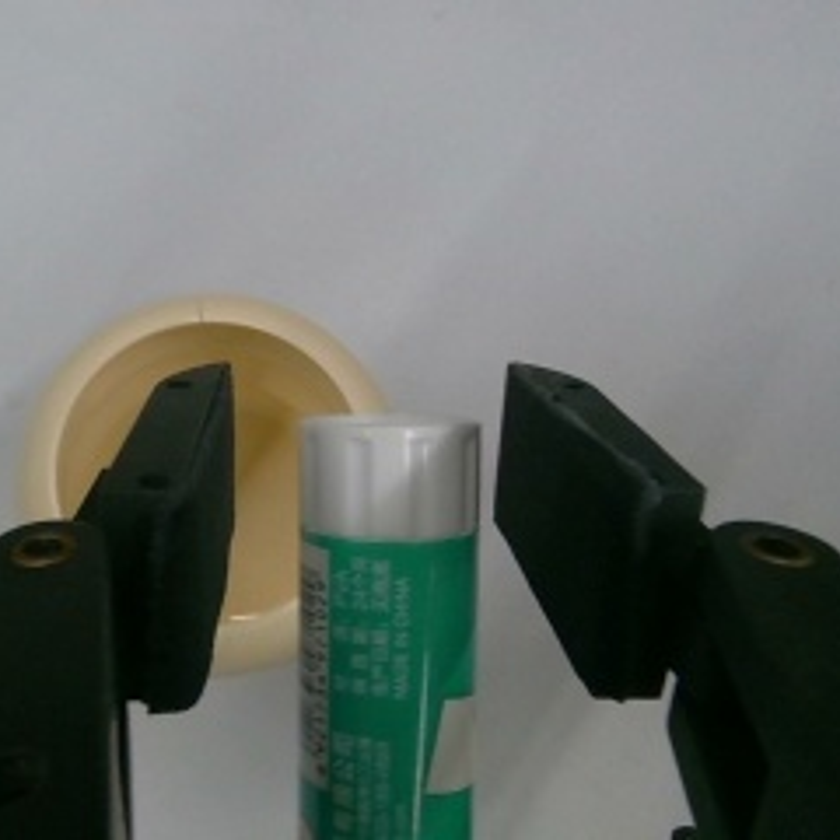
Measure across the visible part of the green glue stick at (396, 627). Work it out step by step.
Actual size ≈ 2.2 cm
Edge pixels: (303, 626), (474, 628)
Size in pixels = sqrt((474 - 303)^2 + (628 - 626)^2) = 171 px
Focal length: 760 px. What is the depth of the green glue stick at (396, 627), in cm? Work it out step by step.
Distance from the camera = focal length * actual size / size in pixels = 760 * 2.2 / 171 = 9.8 cm
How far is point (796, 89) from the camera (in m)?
0.374
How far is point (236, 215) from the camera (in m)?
0.317
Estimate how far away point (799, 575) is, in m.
0.068
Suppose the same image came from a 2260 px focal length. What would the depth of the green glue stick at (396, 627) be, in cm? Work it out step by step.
Distance from the camera = focal length * actual size / size in pixels = 2260 * 2.2 / 171 = 29.1 cm
